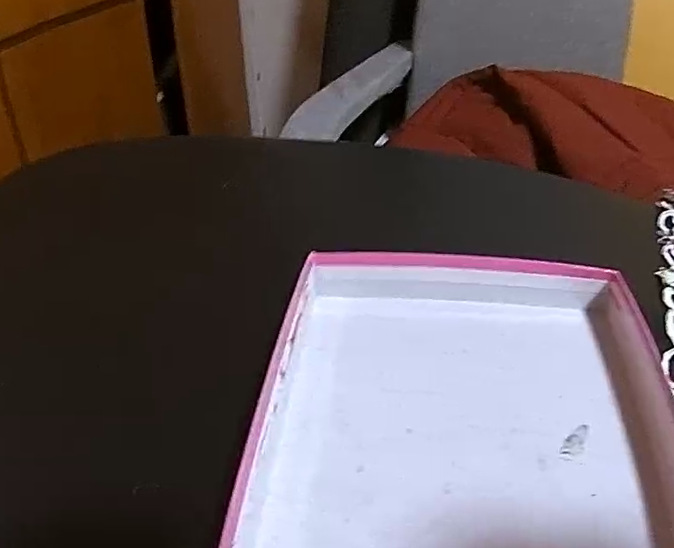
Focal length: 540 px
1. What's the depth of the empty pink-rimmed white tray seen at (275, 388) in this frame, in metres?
0.249 m.
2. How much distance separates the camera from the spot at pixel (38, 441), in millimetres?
258 mm.
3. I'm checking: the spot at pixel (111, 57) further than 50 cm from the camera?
Yes.
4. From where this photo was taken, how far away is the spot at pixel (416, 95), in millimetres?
1008 mm.
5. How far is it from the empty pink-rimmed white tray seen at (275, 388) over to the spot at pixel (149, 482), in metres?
0.076 m.
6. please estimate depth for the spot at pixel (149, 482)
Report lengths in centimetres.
23.3 cm.
